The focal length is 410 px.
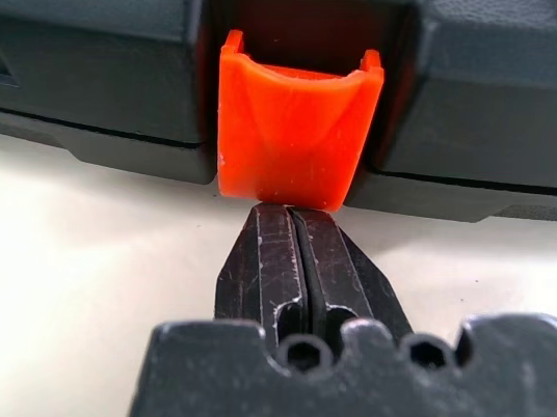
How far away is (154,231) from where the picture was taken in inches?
4.23

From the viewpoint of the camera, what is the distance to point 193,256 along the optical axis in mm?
105

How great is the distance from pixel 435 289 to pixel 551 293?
30mm

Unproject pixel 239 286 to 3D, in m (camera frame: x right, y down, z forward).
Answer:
(-0.006, 0.013, 0.067)

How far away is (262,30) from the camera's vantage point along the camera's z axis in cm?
6.5

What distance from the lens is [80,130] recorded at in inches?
3.23

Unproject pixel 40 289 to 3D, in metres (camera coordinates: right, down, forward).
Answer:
(-0.060, 0.020, 0.100)

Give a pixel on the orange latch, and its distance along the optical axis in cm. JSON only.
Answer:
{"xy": [296, 129], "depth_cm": 6.8}

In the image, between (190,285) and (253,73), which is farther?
(190,285)

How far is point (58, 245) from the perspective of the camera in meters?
0.105

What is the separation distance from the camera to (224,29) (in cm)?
6.6

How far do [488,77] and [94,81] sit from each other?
61 millimetres

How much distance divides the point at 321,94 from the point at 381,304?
0.033m

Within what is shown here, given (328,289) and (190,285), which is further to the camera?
(190,285)

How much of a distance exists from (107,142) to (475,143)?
0.237 ft

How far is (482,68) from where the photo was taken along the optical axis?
0.191ft

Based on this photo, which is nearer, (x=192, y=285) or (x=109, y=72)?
(x=109, y=72)

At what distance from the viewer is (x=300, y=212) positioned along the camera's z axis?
0.086 m
